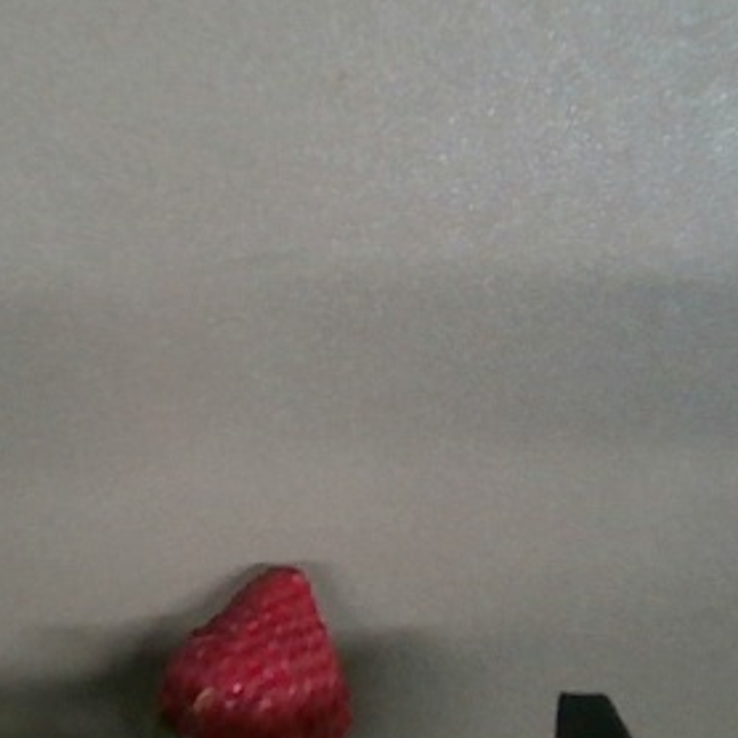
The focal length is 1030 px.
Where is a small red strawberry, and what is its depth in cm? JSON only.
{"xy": [258, 688], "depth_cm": 16.0}
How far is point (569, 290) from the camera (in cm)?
17.9
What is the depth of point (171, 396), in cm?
17.1
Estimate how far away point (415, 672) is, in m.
0.18
